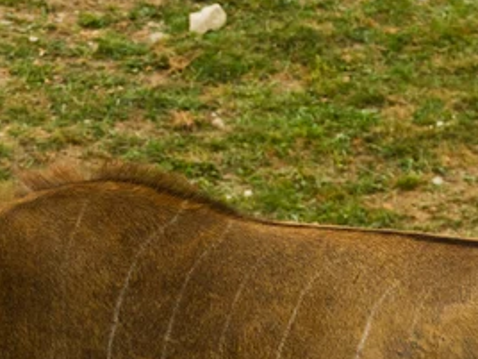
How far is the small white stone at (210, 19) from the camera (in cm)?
2257.8
